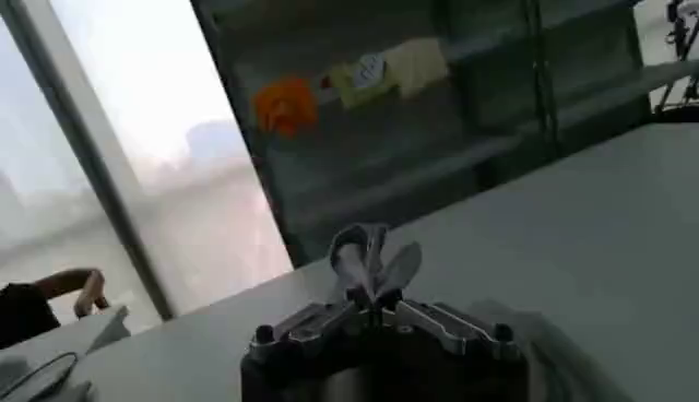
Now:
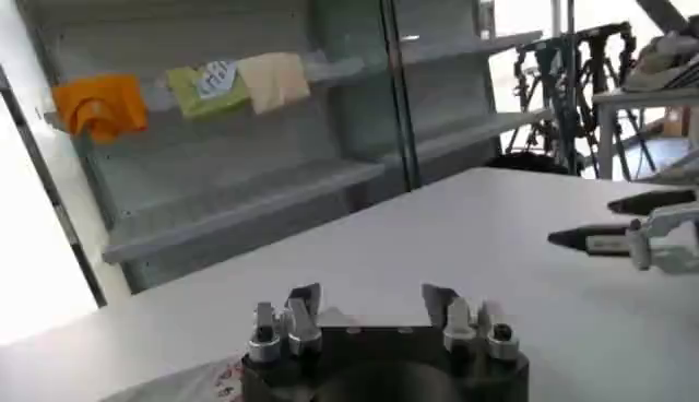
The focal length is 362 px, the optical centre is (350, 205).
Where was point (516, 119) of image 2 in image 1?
[670, 72]
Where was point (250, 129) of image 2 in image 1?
[385, 113]
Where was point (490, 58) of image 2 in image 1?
[636, 6]
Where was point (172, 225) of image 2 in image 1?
[335, 200]
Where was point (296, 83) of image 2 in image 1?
[436, 64]
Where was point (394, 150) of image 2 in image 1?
[533, 119]
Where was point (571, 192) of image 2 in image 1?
out of view
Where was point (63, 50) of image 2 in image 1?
[242, 63]
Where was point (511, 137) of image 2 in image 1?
[664, 93]
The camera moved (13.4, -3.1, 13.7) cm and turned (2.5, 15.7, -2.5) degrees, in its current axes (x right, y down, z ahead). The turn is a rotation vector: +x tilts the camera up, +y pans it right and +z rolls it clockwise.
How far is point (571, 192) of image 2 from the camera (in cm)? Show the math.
Same point in image 1: out of view, so can't triangulate
Estimated depth ~ 54.8 cm
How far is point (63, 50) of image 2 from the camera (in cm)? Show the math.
Same point in image 1: (242, 63)
Lens distortion: small
Without the rotation = (242, 63) rotated by (-2.5, -15.7, 2.5) degrees = (131, 57)
Parallax in x = 131 - 63 = 68 px
Pixels from centre = 131 - 350 = -219 px
Depth = (focal length * move right - pixels from centre * move ahead) / parallax = (362 * 13.4 - (-219) * 13.7) / 68 = (4850.8 - (-3000.3)) / 68 = 7851.1 / 68 = 115.5 cm
